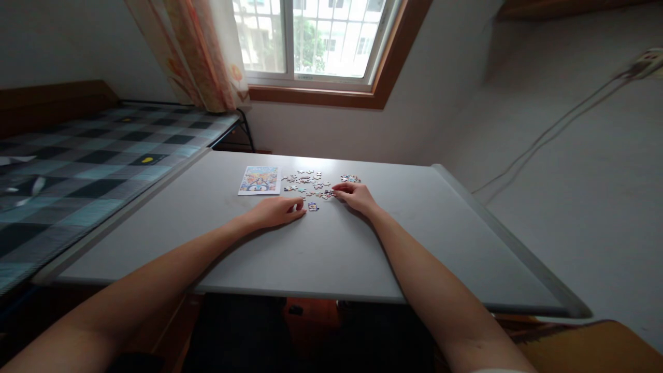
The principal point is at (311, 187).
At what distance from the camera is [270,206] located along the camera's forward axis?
12.65 inches

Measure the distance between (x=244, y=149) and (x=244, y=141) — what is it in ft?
0.314

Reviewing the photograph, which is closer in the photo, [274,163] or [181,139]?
[274,163]

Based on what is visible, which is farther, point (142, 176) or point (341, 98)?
point (341, 98)

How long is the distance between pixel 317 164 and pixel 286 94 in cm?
88.6

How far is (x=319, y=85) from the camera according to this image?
1.059m

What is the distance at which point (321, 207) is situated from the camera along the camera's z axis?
0.395 m

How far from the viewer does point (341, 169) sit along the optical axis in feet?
1.710

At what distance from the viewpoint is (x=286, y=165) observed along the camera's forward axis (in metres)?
0.527

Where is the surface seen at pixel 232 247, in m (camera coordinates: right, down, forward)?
(-0.138, 0.140, 0.286)

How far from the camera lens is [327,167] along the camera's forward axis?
1.737 ft

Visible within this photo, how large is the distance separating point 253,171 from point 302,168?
5.85 inches

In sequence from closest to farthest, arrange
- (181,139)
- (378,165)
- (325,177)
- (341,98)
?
1. (325,177)
2. (378,165)
3. (181,139)
4. (341,98)

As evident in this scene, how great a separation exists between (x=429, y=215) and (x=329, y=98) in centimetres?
110.1

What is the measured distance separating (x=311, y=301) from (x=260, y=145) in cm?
138.9

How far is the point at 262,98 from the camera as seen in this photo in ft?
3.532

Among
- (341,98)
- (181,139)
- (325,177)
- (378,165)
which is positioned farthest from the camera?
(341,98)

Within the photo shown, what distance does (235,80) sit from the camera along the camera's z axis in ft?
3.212

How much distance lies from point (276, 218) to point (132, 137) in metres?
1.029

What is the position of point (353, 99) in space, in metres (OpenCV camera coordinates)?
(0.268, -0.744, 1.062)

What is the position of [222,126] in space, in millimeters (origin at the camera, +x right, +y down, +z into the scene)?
(-505, -447, 926)

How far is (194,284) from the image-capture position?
25.5 cm

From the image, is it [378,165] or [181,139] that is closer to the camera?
[378,165]
